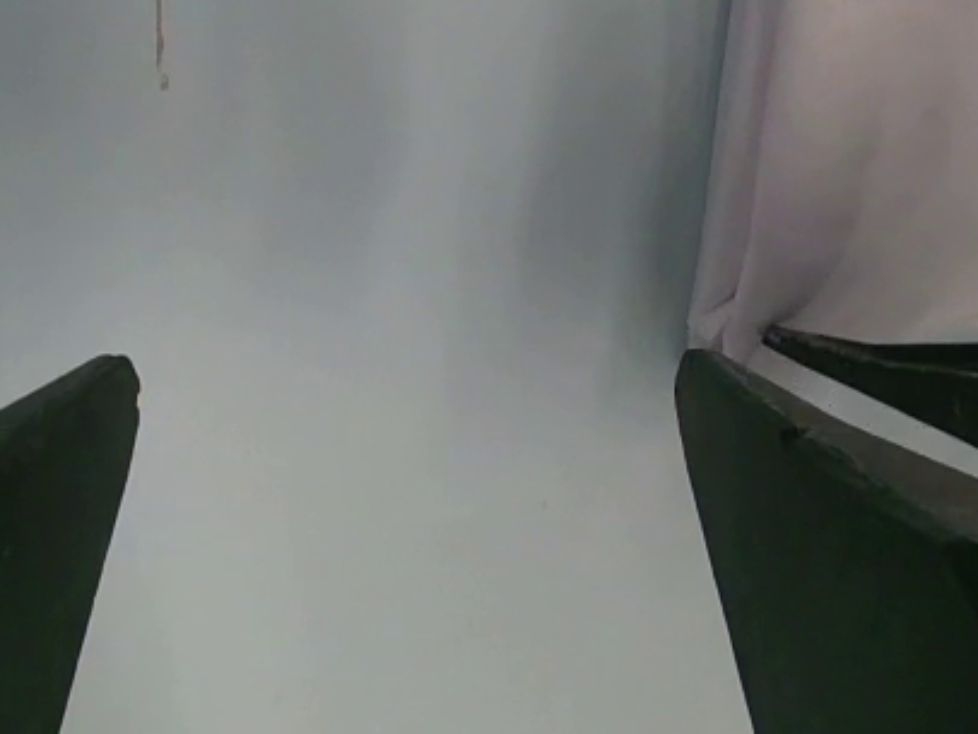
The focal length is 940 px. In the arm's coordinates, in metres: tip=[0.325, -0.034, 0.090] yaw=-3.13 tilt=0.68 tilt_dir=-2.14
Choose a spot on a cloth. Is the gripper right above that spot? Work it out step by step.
Cloth: at (943, 150)
Going straight down, the gripper lands at: (261, 232)
Error right in the image ~ 0.197 m
Error up in the image ~ 0.005 m
Image right, in the arm's axes = (cos(yaw), sin(yaw)) = (cos(-3.13), sin(-3.13)) = (-1.000, -0.012)
Image up, in the arm's axes = (-sin(yaw), cos(yaw)) = (0.012, -1.000)
Move = error right * image right + error up * image up = 0.197 * (-1.000, -0.012) + 0.005 * (0.012, -1.000) = (-0.197, -0.007) m
New position = tip + move = (0.325, -0.034) + (-0.197, -0.007) = (0.128, -0.041) m
Length of the move = sqrt((-0.197)**2 + (-0.007)**2) = 0.197 m
Lined up (within 0.02 m)? 0.197 >= 0.02, so no
